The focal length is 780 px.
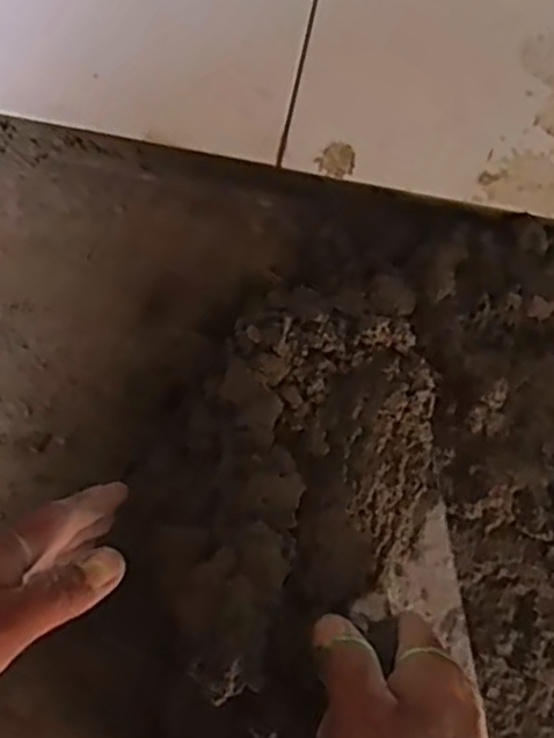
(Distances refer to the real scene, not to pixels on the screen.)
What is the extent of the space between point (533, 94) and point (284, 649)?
1.224ft

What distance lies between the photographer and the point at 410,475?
1.385 feet

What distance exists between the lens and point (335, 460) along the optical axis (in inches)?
16.41

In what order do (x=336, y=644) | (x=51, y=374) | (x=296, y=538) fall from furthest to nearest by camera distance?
(x=51, y=374) > (x=296, y=538) > (x=336, y=644)

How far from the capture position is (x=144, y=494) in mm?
477

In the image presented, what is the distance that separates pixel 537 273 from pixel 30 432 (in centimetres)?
33.4

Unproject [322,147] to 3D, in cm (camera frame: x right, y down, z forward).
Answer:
(3.0, -14.3, 49.6)

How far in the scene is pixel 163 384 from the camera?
490mm

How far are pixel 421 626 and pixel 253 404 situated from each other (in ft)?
0.457

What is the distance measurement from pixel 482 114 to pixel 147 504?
1.059ft

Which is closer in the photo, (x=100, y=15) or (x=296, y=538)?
(x=296, y=538)

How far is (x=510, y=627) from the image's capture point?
43.6cm

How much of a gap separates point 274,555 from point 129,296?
0.209 m

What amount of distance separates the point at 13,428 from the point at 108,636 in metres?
0.141

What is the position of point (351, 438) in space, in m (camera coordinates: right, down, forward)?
(0.041, 0.037, 0.421)

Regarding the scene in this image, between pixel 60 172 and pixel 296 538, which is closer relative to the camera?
pixel 296 538

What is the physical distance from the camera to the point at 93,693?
46.2 cm

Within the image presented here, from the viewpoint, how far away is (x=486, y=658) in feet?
1.427

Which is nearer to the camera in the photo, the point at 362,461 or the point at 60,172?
the point at 362,461

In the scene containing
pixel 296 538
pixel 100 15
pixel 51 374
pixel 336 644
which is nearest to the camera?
pixel 336 644

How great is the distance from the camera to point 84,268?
0.516 metres

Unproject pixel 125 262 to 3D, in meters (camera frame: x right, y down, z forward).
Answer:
(-0.099, -0.071, 0.516)

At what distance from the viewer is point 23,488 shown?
0.499m
